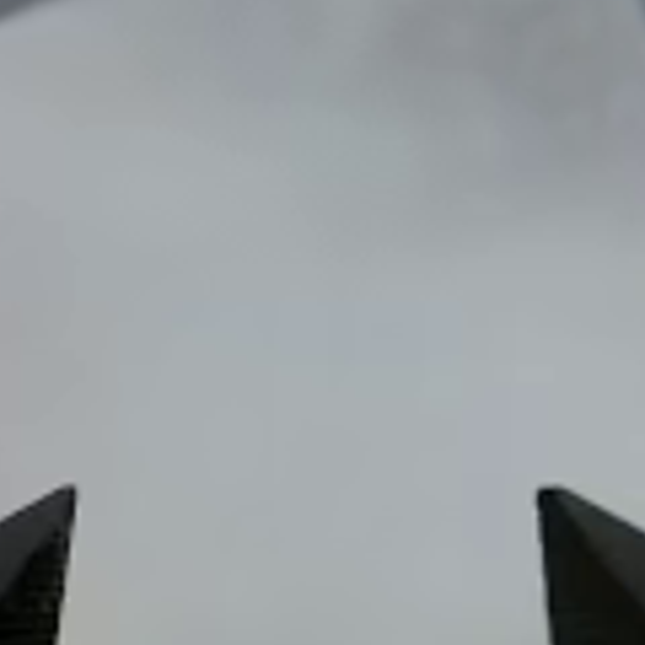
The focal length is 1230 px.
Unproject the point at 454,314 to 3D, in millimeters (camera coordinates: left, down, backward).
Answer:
(-26, -2, -240)

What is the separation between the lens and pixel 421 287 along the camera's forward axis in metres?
0.241

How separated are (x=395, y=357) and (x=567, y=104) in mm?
62

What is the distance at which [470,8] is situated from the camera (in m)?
0.221

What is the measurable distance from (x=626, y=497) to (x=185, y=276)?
0.337ft

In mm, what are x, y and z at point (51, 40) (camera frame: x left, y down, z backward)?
(59, -62, -266)

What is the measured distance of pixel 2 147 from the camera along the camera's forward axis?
0.924 feet

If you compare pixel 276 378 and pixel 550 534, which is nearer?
pixel 550 534

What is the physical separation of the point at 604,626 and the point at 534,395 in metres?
0.072

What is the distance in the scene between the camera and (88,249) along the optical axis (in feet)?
0.915

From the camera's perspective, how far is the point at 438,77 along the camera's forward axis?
22.7cm

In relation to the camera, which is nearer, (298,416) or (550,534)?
(550,534)

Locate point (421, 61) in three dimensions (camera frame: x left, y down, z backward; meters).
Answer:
(-0.018, -0.049, -0.228)

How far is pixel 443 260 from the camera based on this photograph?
0.237 metres

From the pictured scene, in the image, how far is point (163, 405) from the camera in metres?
0.282

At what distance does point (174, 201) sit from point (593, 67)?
95 mm

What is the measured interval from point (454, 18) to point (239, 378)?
9.2 cm

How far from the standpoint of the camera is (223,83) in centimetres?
24.9

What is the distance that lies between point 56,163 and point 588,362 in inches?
4.98

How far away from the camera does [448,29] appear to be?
8.82 inches
